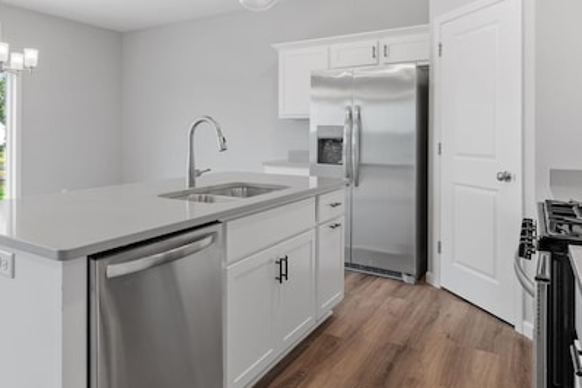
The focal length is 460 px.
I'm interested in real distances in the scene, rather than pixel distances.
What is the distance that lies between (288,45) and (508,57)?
2.31 metres

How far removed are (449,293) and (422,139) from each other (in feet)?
4.04

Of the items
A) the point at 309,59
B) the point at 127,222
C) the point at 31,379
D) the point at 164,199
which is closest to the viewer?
the point at 31,379

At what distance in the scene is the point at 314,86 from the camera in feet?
14.2

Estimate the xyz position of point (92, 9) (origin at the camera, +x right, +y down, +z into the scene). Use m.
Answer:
(-2.47, -2.30, 5.21)

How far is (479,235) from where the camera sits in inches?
133

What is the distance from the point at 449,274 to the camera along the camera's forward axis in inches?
146

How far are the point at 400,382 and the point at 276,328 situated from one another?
655 millimetres

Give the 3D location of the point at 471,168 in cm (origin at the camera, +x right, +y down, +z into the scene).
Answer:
(124, -19, 339)

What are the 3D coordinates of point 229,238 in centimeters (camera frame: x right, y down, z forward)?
(-25, 18, 185)

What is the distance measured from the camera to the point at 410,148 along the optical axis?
3.85 meters

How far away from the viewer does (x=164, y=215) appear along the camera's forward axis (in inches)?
65.7

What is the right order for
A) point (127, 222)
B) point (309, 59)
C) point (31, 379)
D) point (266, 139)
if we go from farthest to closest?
point (266, 139) > point (309, 59) > point (127, 222) > point (31, 379)

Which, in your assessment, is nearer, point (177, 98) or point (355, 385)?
point (355, 385)

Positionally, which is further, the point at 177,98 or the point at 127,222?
the point at 177,98

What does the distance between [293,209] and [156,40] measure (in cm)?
486

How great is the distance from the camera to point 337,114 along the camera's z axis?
13.8ft

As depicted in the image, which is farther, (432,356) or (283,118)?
(283,118)

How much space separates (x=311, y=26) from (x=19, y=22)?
3531 millimetres

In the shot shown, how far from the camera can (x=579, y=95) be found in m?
2.79

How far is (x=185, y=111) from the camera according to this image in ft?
20.0

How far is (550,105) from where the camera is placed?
285 centimetres

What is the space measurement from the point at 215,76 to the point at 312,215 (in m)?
3.76
